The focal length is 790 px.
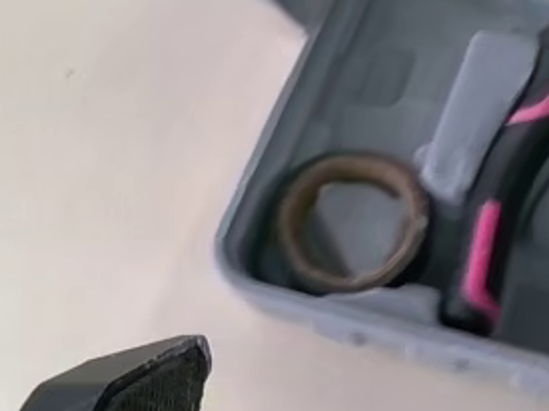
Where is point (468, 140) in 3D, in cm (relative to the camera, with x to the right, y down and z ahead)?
(5.2, -1.8, 20.8)

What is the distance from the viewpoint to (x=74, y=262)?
22.8cm

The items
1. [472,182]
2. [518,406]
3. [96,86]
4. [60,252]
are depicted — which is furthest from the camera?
[96,86]

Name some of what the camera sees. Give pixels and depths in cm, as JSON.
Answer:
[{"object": "case", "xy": [428, 338], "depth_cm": 17.1}]

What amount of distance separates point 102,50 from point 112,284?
8.9 cm

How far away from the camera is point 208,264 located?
0.716 feet

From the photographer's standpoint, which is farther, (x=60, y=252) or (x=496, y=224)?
(x=60, y=252)

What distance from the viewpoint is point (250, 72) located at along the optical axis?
254 mm

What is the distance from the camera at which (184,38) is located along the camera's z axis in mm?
269

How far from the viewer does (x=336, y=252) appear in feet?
0.667

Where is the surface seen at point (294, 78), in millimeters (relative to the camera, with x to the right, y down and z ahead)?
(6, -35, 224)

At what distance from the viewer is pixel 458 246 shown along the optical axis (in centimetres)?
19.2

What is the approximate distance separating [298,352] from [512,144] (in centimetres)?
7.6

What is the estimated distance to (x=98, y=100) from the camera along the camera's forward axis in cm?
26.1

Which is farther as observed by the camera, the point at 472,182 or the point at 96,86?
the point at 96,86

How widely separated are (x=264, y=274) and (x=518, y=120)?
7.7 centimetres

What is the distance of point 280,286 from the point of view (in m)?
0.198

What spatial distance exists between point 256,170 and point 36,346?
2.94 inches
